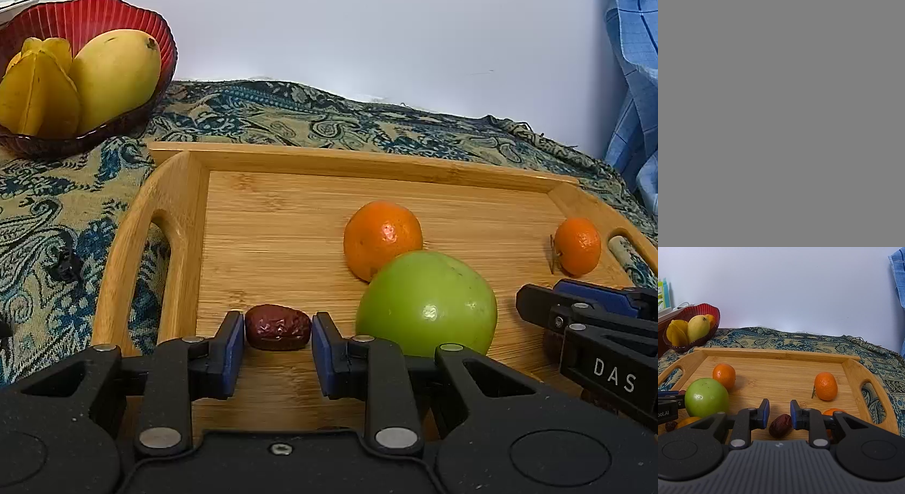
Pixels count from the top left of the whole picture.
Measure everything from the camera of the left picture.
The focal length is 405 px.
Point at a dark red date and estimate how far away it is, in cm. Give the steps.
Pixel: (277, 334)
Opposite edges: (277, 305), (277, 351)
Span in the image = 351 - 305 = 46 px
True span: about 1.9 cm
Distance from the camera = focal length * true span / span in the image = 405 * 1.9 / 46 = 16.7 cm
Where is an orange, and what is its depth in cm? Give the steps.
Pixel: (383, 239)
Opposite edges: (343, 258), (412, 214)
Span in the image = sqrt((412 - 343)^2 + (258 - 214)^2) = 82 px
True span: about 4.2 cm
Distance from the camera = focal length * true span / span in the image = 405 * 4.2 / 82 = 20.7 cm
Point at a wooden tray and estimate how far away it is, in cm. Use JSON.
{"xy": [186, 185], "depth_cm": 24.1}
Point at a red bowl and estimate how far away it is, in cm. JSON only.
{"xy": [78, 17], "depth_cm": 38.1}
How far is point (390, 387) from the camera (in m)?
0.077
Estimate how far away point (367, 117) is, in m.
0.445
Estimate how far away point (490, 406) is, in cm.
6.4
